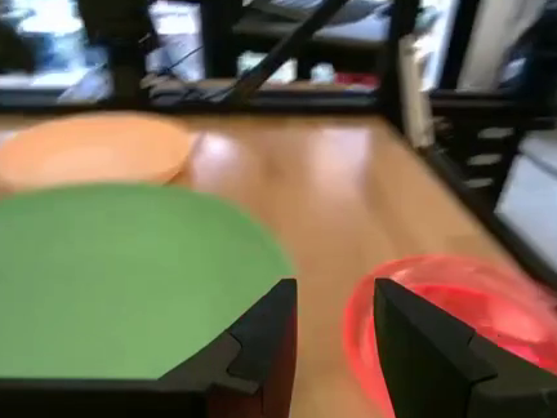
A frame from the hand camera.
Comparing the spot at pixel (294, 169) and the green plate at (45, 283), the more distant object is the spot at pixel (294, 169).
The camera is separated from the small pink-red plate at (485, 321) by 27.1 cm.
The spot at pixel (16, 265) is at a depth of 26.9 cm.
